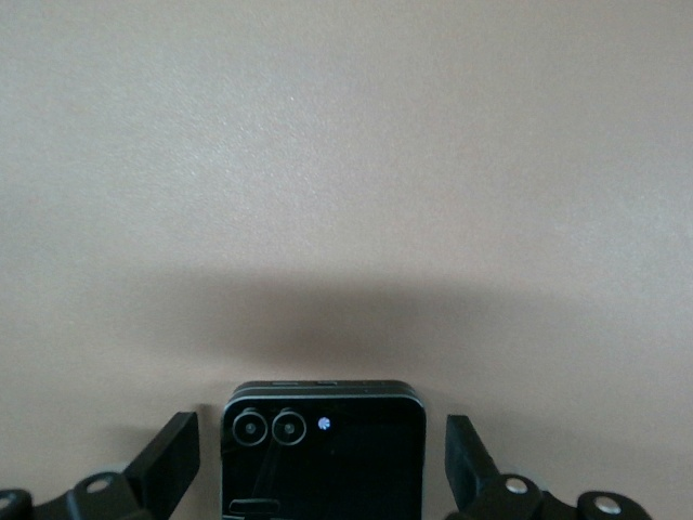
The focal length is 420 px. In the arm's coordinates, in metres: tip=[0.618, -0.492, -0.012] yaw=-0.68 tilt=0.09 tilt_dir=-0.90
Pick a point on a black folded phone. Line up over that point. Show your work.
Black folded phone: at (326, 449)
Going straight down, the gripper lands at: (323, 423)
Gap right in the image ≈ 0.000 m
Gap up in the image ≈ 0.004 m
Image right, in the arm's axes = (cos(yaw), sin(yaw)) = (cos(-0.68), sin(-0.68)) = (0.778, -0.629)
Image up, in the arm's axes = (-sin(yaw), cos(yaw)) = (0.629, 0.778)
Move = gap right × image right + gap up × image up = 0.000 × (0.778, -0.629) + 0.004 × (0.629, 0.778) = (0.003, 0.003) m
Goal = tip + move = (0.618, -0.492) + (0.003, 0.003) = (0.621, -0.489) m
Length of the move = √(0.003² + 0.003²) = 0.004 m
Lined up to begin with (within 0.02 m)? 0.004 < 0.02, so yes
